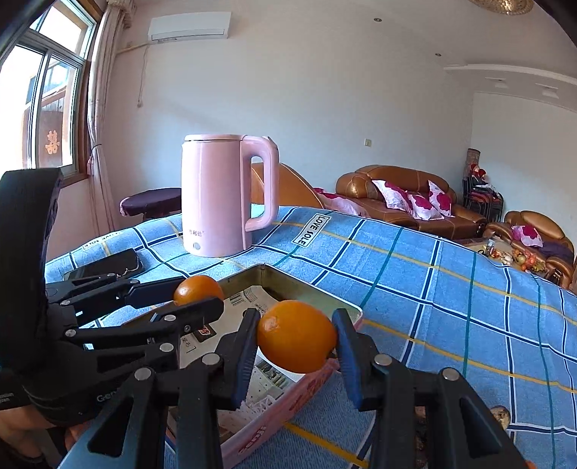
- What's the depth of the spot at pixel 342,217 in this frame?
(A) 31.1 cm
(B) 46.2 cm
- B
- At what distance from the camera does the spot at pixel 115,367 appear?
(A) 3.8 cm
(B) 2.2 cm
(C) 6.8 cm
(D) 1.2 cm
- C
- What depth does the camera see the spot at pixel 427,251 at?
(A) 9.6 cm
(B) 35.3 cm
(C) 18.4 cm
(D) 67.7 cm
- B
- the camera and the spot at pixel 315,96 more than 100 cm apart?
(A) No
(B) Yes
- B
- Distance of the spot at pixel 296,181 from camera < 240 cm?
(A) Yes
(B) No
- A
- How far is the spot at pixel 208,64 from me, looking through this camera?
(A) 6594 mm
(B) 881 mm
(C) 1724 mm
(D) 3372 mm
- C
